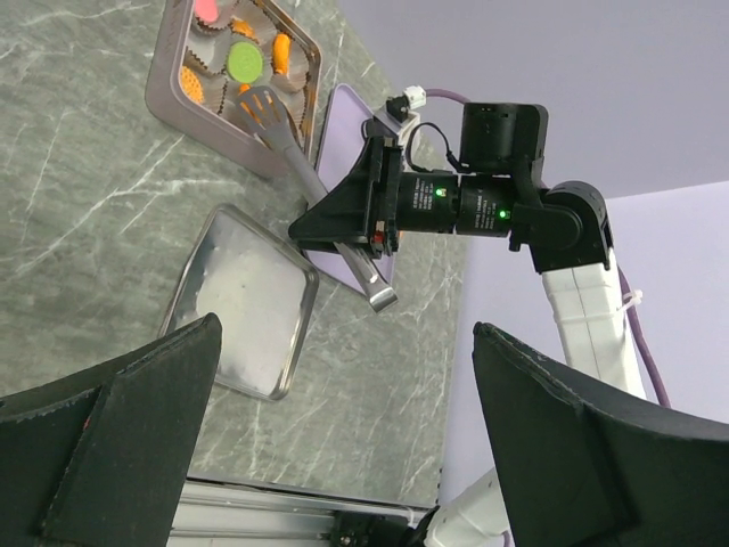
From the look of it, the cookie located at column 244, row 57 is 20.1 in from the camera.
The cookie located at column 244, row 57 is roughly 1.6 in across.
